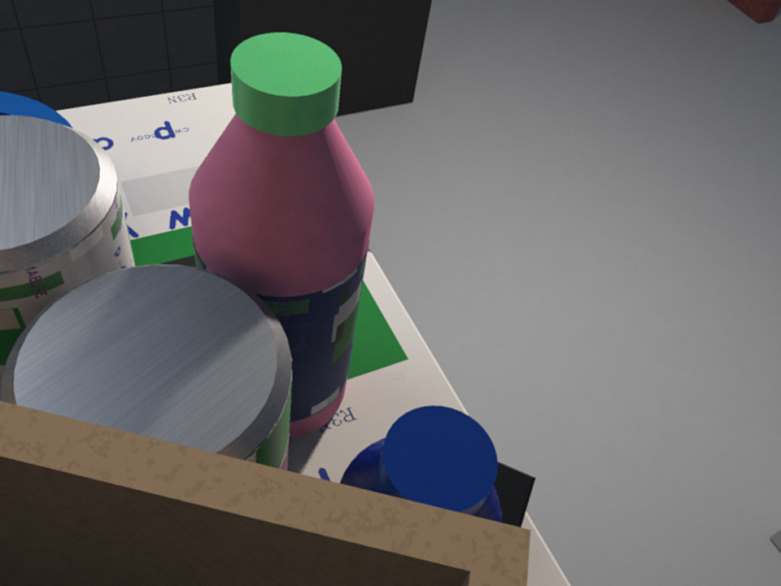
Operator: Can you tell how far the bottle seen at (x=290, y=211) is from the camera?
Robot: 210mm
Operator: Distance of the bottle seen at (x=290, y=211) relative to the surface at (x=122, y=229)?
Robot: 57mm
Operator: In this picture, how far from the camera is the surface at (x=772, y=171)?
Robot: 1675mm
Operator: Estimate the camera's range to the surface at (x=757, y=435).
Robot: 1199mm
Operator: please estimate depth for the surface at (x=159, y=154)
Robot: 401mm
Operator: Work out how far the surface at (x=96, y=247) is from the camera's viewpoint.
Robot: 210mm
